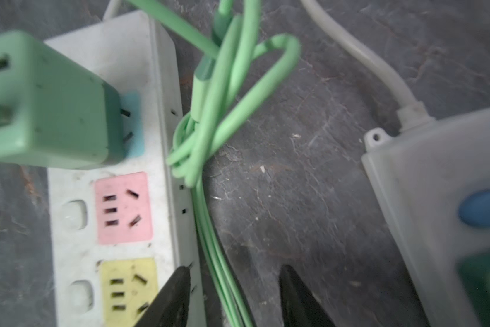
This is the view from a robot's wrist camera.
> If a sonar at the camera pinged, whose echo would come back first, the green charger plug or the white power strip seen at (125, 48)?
The green charger plug
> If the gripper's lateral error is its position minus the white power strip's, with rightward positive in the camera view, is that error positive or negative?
Positive
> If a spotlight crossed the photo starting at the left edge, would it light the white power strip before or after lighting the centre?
Before
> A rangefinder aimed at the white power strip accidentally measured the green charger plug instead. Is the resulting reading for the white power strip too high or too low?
Too low
